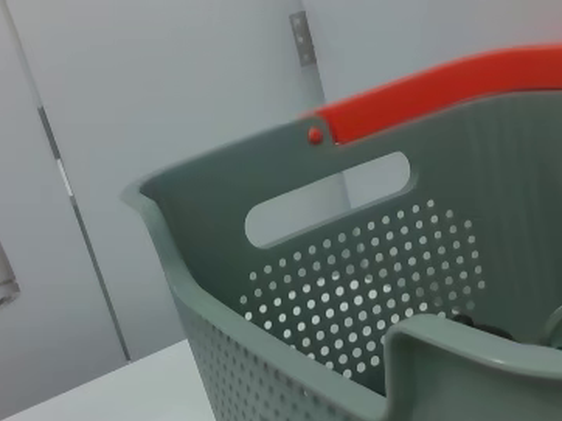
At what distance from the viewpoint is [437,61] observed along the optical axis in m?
0.655

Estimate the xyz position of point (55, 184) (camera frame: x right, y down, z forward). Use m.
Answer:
(-0.190, -0.022, 0.796)

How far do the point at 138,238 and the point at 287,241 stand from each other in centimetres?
31.8

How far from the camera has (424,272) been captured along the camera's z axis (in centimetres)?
57.5

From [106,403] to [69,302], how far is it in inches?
5.55

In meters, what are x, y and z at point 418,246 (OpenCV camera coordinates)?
(0.083, 0.022, 0.571)

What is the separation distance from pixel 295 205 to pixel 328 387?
576mm

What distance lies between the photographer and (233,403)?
0.428 metres

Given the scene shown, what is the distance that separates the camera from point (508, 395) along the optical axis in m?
0.212

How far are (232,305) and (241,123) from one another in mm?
336

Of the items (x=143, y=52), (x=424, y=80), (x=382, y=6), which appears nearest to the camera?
(x=424, y=80)

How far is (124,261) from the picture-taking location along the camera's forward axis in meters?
0.826

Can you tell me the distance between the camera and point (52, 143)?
791 millimetres

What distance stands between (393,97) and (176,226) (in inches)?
6.04

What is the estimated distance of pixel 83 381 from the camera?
833 mm

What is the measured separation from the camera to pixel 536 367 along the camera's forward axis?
196 millimetres

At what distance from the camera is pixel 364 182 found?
81.5cm

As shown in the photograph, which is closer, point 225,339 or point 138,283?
point 225,339

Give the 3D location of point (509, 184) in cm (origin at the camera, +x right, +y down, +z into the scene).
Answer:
(13.7, -1.6, 56.8)

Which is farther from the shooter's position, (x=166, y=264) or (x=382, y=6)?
(x=382, y=6)

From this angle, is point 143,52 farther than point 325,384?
Yes

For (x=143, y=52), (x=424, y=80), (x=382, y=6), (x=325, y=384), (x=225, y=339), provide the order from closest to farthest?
1. (x=325, y=384)
2. (x=225, y=339)
3. (x=424, y=80)
4. (x=382, y=6)
5. (x=143, y=52)

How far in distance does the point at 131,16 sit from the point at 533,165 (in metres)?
0.380
